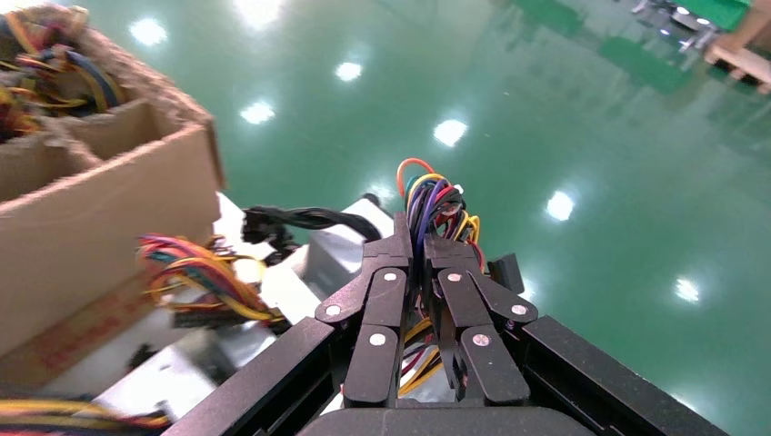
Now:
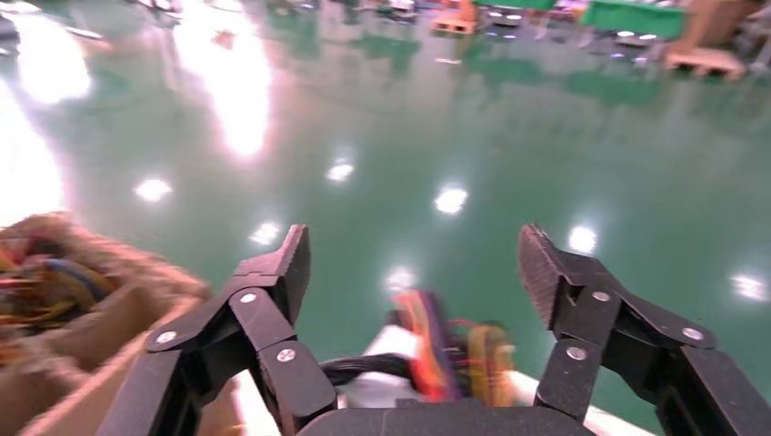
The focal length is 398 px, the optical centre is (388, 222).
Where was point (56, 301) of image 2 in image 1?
[73, 96]
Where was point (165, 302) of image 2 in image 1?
[172, 124]
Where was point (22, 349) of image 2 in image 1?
[42, 124]
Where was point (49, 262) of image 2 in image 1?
[72, 55]
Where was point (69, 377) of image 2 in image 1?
[85, 158]
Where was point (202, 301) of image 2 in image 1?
[206, 130]
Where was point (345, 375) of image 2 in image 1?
[316, 221]
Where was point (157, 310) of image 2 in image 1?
[164, 128]
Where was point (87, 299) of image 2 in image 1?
[102, 100]
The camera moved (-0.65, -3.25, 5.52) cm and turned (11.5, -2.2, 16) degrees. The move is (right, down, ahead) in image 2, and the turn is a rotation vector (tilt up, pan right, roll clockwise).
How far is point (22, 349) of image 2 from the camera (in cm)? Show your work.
In image 1: (42, 124)
Lens distortion: small
With the camera's turn undone = (42, 124) rotated by (-11.5, 2.2, -16) degrees = (67, 299)
Parallax in y = 299 - 349 = -50 px
Pixels from centre = 299 - 222 = 77 px
Depth = (focal length × move down - pixels from centre × move ahead) / parallax = (398 × (-3.25) - 77 × 5.52) / (-50) = (-1293.5 - 425.04) / (-50) = -1718.54 / (-50) = 34.4 cm
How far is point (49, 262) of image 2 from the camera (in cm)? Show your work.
In image 1: (72, 55)
Lens distortion: small
With the camera's turn undone = (72, 55) rotated by (-11.5, 2.2, -16) degrees = (87, 228)
Parallax in x = 87 - 49 = 38 px
Pixels from centre = 87 - 388 = -301 px
Depth = (focal length × move right - pixels from centre × move ahead) / parallax = (398 × (-0.65) - (-301) × 5.52) / 38 = (-258.7 - (-1661.52)) / 38 = 1402.82 / 38 = 36.9 cm
